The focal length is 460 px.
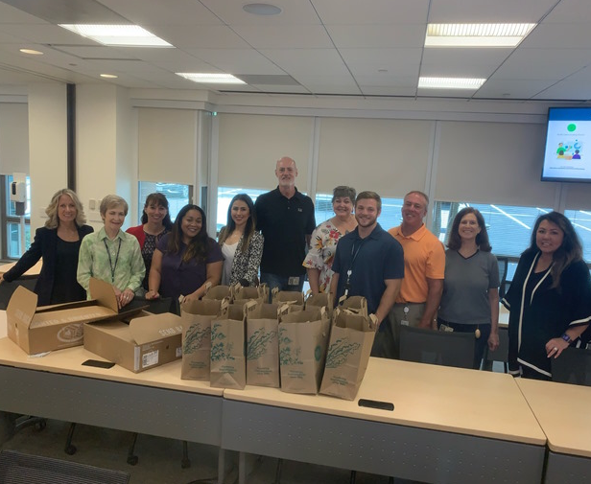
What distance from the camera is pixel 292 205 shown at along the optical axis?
3.72 m

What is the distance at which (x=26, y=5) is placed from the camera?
2813 millimetres

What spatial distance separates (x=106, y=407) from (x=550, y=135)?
207 inches

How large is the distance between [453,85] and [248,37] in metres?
2.40

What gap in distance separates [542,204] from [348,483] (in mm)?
4509

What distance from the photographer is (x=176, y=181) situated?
627cm

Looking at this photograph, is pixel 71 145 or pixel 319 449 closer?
pixel 319 449

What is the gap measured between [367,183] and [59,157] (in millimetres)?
4021

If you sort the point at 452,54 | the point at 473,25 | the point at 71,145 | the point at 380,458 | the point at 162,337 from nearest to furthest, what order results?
the point at 380,458
the point at 162,337
the point at 473,25
the point at 452,54
the point at 71,145

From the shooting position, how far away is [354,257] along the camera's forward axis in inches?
114

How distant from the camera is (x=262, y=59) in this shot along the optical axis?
387 cm

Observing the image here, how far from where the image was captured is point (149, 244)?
11.6 feet

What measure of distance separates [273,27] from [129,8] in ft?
2.90

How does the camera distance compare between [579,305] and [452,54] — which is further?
[452,54]

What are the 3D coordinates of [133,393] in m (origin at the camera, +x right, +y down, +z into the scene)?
(-0.75, 0.70, 2.11)

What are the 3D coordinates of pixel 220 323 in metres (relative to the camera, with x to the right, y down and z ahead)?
(-0.33, 0.35, 1.97)

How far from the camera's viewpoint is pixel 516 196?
565 cm

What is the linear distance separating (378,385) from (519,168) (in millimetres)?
4449

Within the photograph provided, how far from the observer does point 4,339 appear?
248cm

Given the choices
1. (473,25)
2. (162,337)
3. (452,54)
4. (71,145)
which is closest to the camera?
(162,337)

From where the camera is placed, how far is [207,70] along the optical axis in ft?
14.7

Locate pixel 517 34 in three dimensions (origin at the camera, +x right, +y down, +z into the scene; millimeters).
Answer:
(1409, -1320, 2890)

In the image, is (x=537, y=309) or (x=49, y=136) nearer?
(x=537, y=309)
